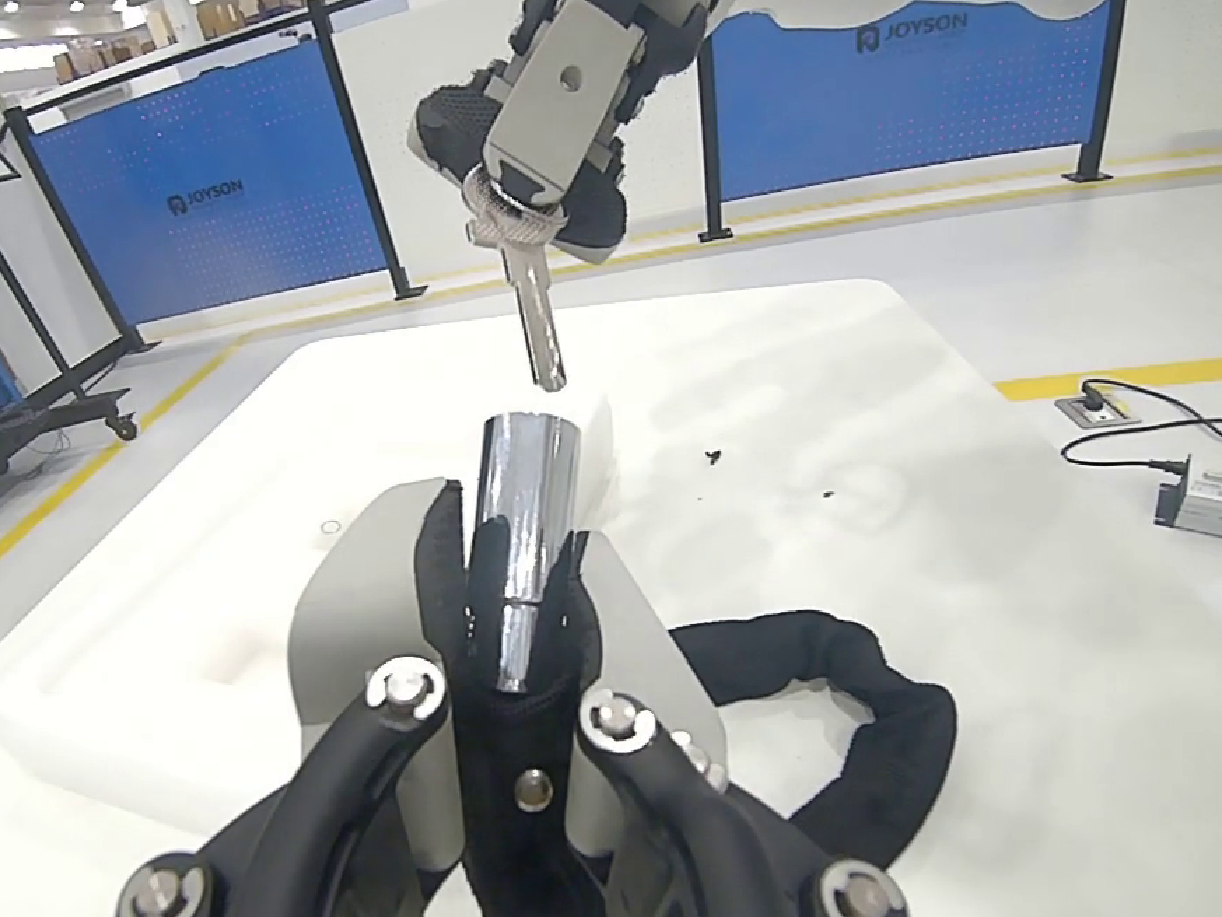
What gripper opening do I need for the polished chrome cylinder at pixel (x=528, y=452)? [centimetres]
1.6
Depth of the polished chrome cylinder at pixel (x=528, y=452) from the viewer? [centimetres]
12.3
